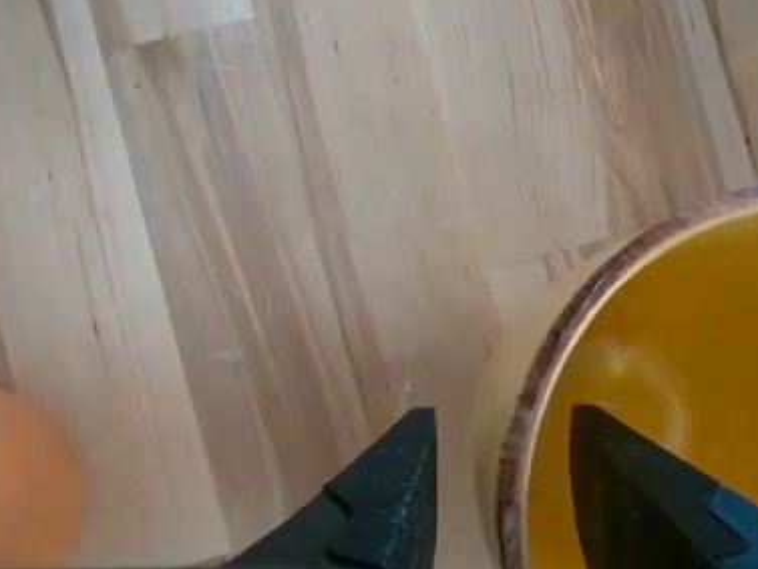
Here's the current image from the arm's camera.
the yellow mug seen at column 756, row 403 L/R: right
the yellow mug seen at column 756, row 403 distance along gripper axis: 1.3 in
